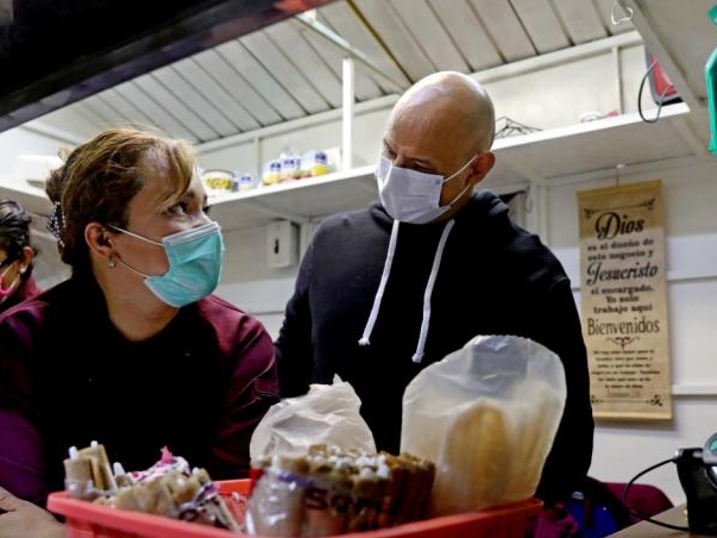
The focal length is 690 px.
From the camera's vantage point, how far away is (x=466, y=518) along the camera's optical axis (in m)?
0.56

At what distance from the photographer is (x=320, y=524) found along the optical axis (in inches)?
18.7

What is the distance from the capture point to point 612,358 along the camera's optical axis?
105 inches

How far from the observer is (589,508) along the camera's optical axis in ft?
7.18

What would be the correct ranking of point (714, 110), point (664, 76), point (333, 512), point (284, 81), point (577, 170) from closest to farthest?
1. point (333, 512)
2. point (714, 110)
3. point (664, 76)
4. point (577, 170)
5. point (284, 81)

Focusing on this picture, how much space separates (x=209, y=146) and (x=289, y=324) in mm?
2528

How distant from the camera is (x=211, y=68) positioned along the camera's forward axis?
3.48 m

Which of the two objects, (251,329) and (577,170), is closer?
(251,329)

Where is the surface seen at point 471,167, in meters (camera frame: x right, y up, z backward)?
(0.23, 0.21, -1.48)

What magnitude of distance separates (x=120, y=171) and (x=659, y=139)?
6.45ft

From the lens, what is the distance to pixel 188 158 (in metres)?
1.19

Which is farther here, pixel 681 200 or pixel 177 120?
pixel 177 120

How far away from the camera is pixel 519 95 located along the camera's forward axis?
3.01 m

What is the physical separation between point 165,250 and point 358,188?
1.86 metres

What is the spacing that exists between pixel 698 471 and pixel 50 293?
1.32m

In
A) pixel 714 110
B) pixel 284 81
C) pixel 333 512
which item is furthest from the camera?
pixel 284 81

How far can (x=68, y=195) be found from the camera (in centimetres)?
117

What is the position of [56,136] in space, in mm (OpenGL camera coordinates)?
(-1787, 786, -3934)

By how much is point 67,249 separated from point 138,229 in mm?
152

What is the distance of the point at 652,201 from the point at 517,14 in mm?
892

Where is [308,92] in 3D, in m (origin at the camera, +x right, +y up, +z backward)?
(-0.26, 0.88, -3.46)

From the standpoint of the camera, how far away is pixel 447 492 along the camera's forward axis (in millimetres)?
582

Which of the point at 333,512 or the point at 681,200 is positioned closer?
the point at 333,512
